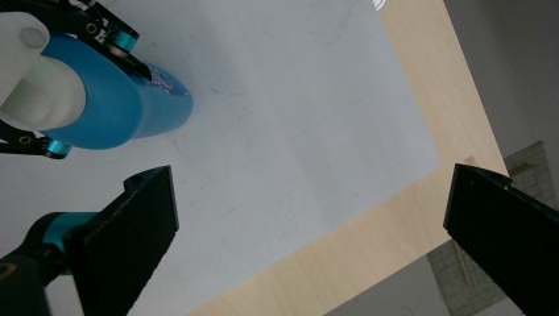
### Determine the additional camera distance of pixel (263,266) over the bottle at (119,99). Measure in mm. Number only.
197

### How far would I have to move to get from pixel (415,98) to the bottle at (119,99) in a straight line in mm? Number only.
333

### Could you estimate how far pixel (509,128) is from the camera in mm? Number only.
1167

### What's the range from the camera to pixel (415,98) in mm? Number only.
358

